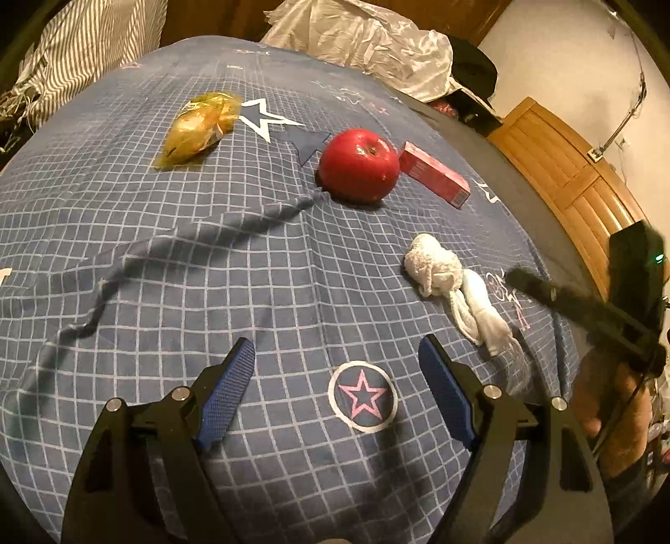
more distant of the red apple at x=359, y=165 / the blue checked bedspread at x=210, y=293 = The red apple.
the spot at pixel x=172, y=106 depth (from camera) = 20.3 cm.
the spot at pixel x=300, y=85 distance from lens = 40.5 cm.
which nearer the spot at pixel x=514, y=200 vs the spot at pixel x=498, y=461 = The spot at pixel x=498, y=461.
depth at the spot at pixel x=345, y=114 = 38.5 cm.
